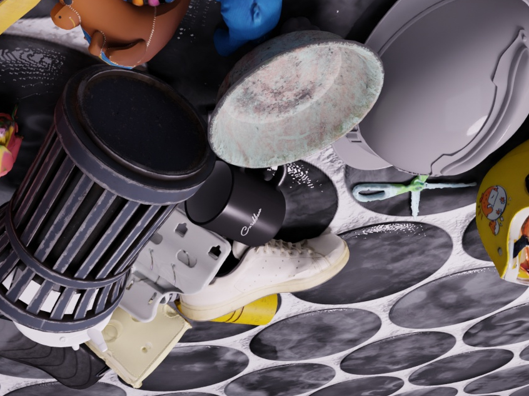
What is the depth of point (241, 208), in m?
0.61
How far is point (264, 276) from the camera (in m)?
0.72
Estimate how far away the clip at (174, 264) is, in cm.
69.0
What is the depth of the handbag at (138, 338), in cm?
80.9
